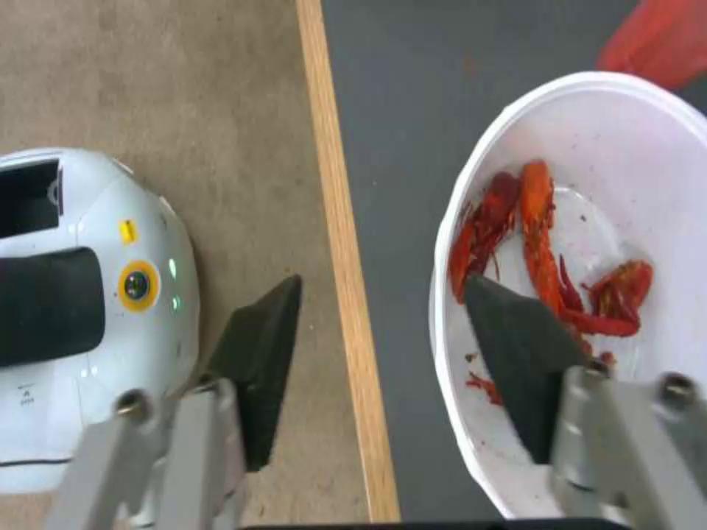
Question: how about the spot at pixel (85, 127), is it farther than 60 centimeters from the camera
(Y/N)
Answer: Y.

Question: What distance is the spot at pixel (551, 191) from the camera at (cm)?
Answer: The spot at pixel (551, 191) lies at roughly 29.1 centimeters from the camera.

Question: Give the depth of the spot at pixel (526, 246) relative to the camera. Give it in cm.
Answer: In camera coordinates, the spot at pixel (526, 246) has a depth of 29.7 centimeters.

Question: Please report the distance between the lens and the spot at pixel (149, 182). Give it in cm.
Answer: The spot at pixel (149, 182) appears at a camera distance of 104.0 centimeters.

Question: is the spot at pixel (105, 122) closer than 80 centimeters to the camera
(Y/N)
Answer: N.

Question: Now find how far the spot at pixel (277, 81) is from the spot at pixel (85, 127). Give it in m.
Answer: Between the spot at pixel (85, 127) and the spot at pixel (277, 81), the distance is 0.568 meters.

